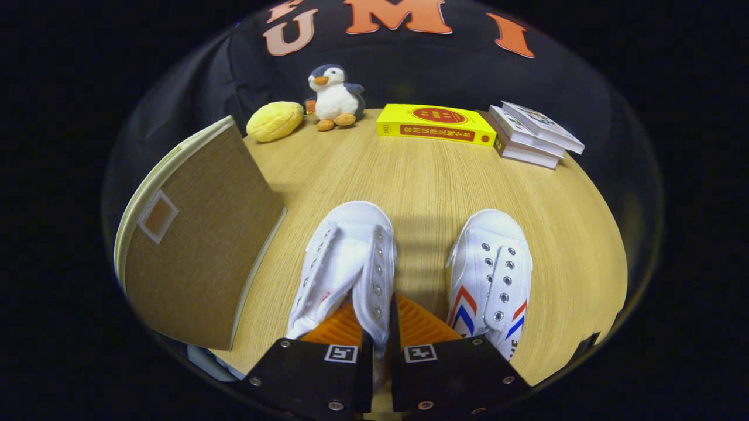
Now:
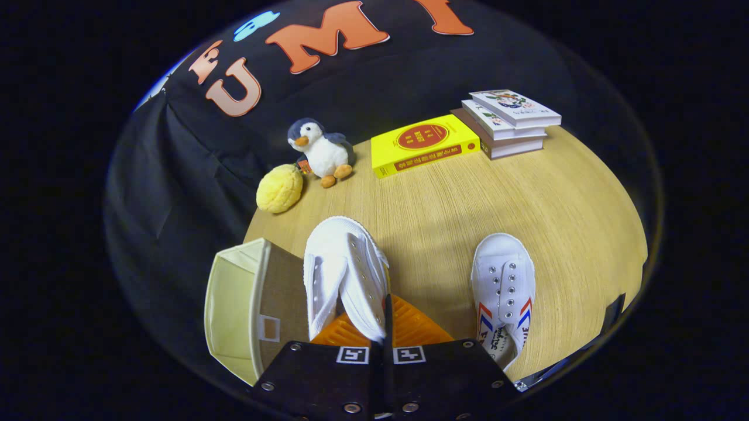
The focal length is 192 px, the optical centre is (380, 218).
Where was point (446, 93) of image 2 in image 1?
[478, 95]
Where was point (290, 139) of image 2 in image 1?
[311, 76]
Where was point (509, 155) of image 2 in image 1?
[520, 161]
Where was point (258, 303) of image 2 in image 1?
[167, 175]
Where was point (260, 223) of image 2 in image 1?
hidden
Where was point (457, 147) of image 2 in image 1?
[471, 134]
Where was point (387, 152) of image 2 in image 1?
[397, 115]
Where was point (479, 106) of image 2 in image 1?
[506, 113]
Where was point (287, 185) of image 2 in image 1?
[284, 116]
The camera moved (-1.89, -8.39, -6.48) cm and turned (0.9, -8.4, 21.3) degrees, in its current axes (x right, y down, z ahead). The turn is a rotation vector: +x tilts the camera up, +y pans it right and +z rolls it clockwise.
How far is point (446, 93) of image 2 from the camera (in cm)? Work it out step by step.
In image 1: (478, 95)
Lens distortion: too large to triangulate
Depth by eye ≈ 45.8 cm
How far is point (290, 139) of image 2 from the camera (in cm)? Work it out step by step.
In image 1: (311, 76)
Lens distortion: too large to triangulate
Depth by eye ≈ 42.6 cm
